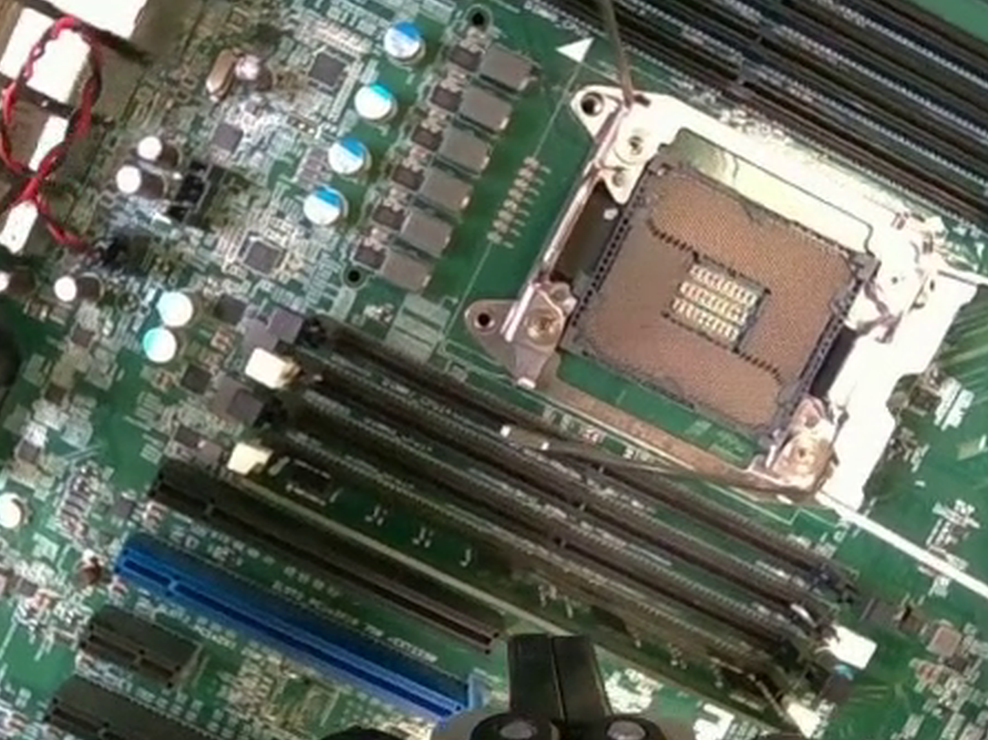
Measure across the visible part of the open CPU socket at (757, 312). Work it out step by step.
Actual size ≈ 8.7 cm
Opposite edges: (564, 216), (899, 383)
Apparent size = sqrt((899 - 564)^2 + (383 - 216)^2) = 374 px
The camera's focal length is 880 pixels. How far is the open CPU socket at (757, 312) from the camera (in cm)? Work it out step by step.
Depth = focal length * actual size / apparent size = 880 * 8.7 / 374 = 20.5 cm
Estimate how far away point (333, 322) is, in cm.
20.5
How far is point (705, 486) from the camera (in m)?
0.214
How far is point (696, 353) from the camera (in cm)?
20.9
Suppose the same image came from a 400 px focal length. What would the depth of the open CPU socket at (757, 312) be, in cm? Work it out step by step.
Depth = focal length * actual size / apparent size = 400 * 8.7 / 374 = 9.3 cm
